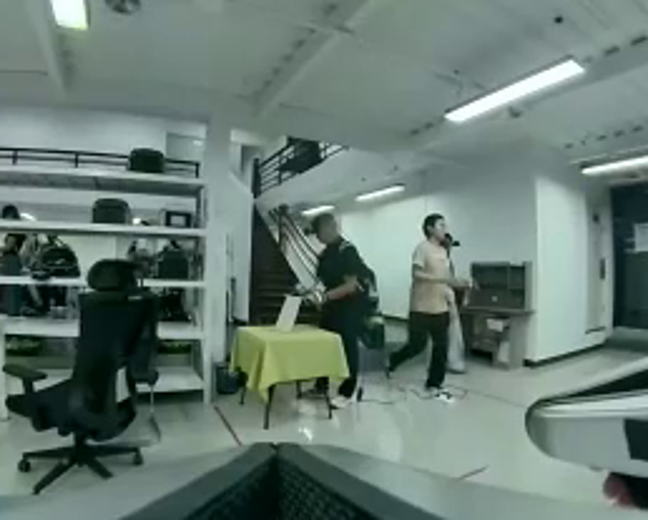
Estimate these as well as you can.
Between the point at 59,89 and the point at 116,265, the more distant from the lens is the point at 59,89.
Between the point at 116,455 and the point at 305,36, the more distant from the lens is the point at 305,36.
Between the point at 264,390 and the point at 320,131, the more distant from the lens is the point at 320,131.
The distance of the point at 320,131 from the point at 116,455 is about three hundred fifty-four centimetres.
The range from the camera to the point at 511,476 is one hundred ninety-six centimetres.
A straight line from the point at 59,89 to the point at 116,265 would be two hundred thirty-seven centimetres long.
The point at 305,36 lies at a distance from the point at 511,476 of about three hundred twenty-seven centimetres.
